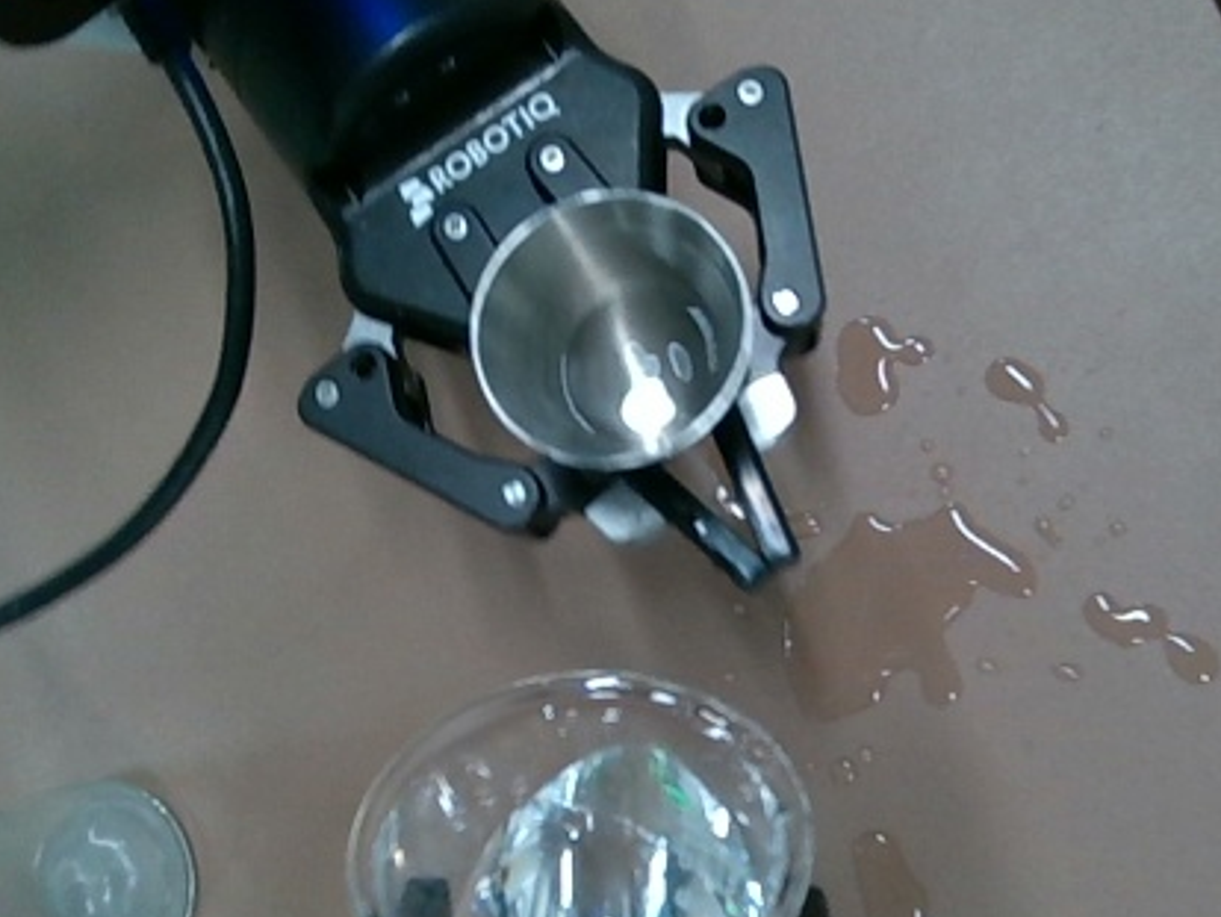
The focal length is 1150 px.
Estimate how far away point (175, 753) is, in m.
0.40
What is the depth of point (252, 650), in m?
0.39
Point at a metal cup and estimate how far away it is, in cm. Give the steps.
Position in the image: (609, 319)
Opposite edges: (478, 375), (743, 286)
Size in pixels = sqrt((743 - 478)^2 + (375 - 286)^2) = 280 px
Actual size: about 4.6 cm
Depth = focal length * actual size / size in pixels = 1150 * 4.6 / 280 = 18.9 cm
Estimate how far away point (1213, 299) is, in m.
0.31
